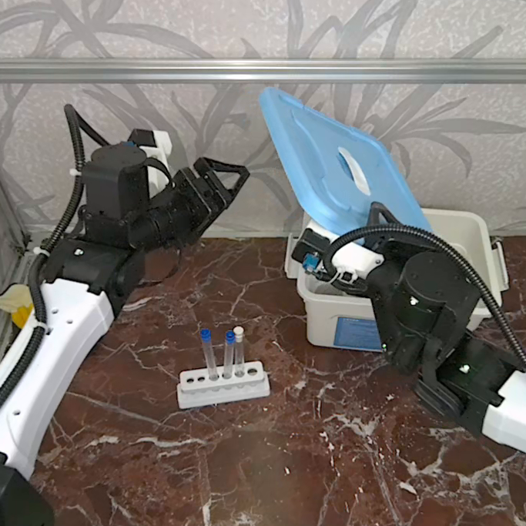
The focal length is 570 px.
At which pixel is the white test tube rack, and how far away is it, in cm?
(198, 386), 96.6 cm
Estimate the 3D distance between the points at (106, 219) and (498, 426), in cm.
43.1
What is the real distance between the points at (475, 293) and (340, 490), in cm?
50.1
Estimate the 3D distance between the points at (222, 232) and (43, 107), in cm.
44.5
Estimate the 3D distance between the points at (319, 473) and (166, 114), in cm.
69.7
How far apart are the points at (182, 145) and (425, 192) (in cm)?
52.4
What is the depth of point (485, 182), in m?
1.199
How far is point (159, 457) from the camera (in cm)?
93.0
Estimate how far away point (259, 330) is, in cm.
109.3
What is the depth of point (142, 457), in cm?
92.7
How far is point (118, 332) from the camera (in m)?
1.090
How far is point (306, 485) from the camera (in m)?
0.897
